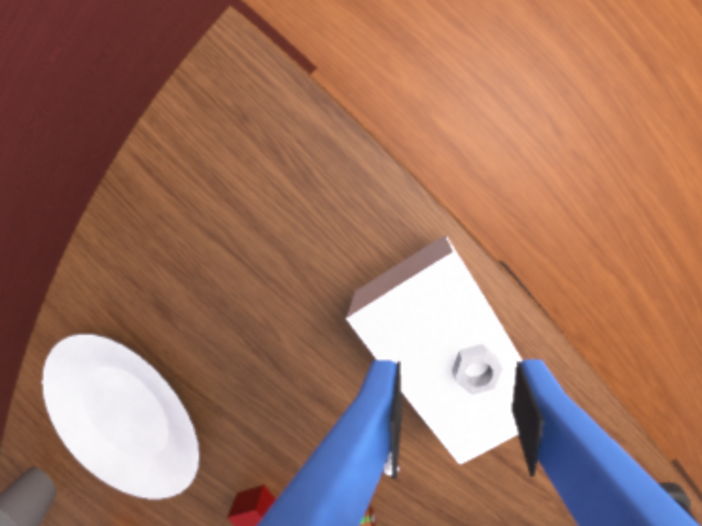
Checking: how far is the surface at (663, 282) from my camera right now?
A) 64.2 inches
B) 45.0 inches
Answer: B
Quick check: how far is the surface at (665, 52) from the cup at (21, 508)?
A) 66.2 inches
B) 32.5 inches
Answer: A
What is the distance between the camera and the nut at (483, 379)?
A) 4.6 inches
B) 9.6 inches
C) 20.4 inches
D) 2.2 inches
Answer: B
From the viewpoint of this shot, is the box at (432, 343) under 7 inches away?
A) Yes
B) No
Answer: B
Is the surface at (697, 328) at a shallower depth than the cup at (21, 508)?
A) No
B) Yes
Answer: A
